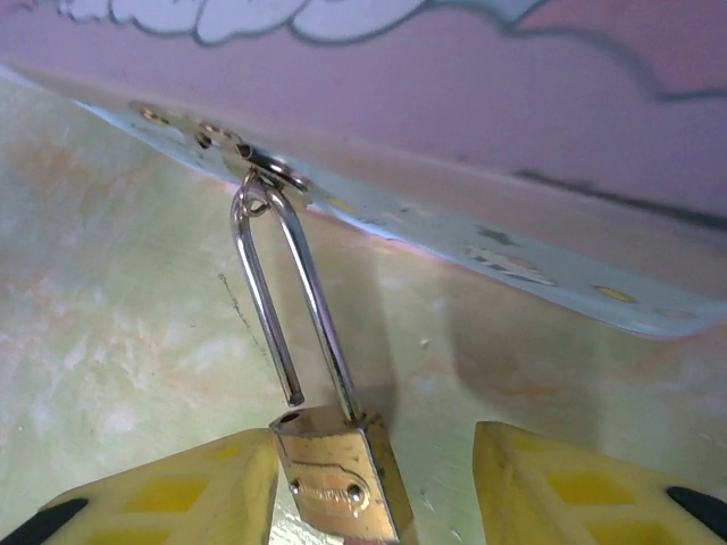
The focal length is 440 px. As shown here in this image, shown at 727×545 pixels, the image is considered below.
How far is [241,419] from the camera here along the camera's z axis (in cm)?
13.1

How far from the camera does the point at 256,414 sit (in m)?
0.13

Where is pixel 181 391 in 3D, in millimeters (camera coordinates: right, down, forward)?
(-60, 38, 143)

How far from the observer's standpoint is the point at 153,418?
0.14 meters

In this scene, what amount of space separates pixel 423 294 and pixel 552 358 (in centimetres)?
3.4

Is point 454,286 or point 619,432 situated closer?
point 619,432

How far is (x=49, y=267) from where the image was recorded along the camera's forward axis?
0.631ft

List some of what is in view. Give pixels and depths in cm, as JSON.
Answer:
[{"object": "brass padlock", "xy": [342, 483], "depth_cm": 9.4}]

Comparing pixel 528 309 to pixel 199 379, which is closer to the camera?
pixel 528 309

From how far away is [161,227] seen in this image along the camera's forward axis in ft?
0.54

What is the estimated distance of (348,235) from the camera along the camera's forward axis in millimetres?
129

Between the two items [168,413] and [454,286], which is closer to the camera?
[454,286]

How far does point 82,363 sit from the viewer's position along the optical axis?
16.8 centimetres

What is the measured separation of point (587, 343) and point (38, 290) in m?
0.21

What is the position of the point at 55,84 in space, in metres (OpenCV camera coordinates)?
(-0.058, -0.035, 0.081)

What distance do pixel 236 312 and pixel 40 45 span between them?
0.08 m

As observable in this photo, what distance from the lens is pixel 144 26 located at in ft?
0.21

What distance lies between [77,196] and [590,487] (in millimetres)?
218
